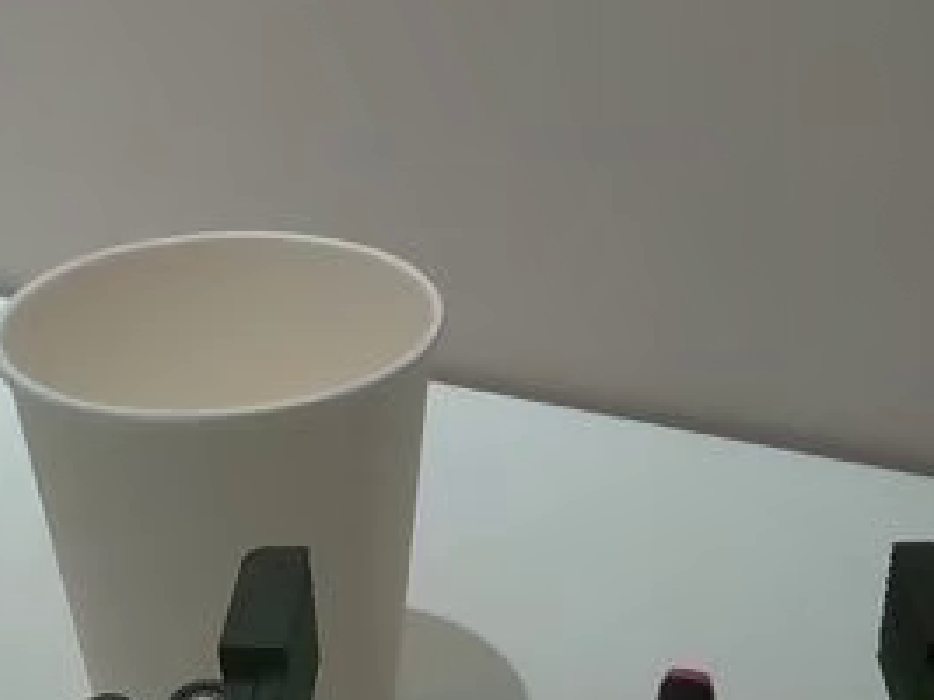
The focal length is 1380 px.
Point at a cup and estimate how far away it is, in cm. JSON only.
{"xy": [222, 383], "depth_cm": 31.8}
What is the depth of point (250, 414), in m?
0.24
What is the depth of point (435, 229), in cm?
48.1
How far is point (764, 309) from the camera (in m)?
0.45
